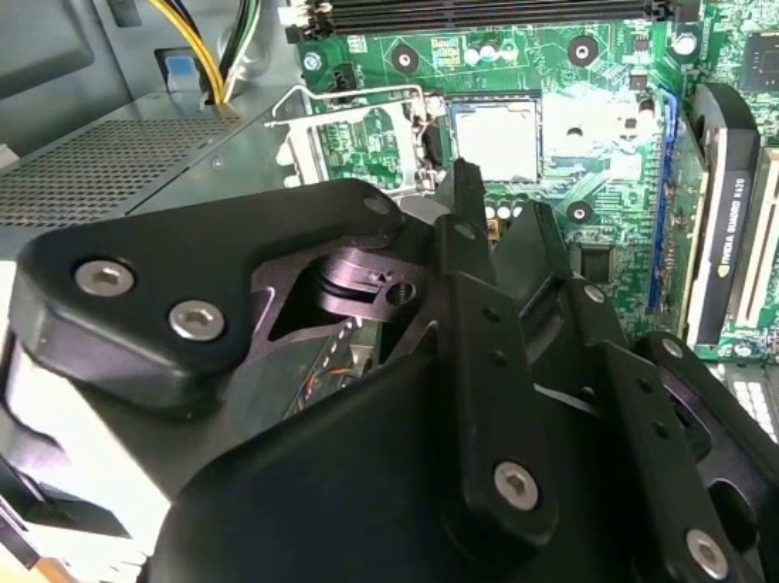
Input: How wide do my fingers need to spread to hold the cpu?
Output: 1.6 inches
Input: What depth does the camera see the cpu at?
Output: 9.8 inches
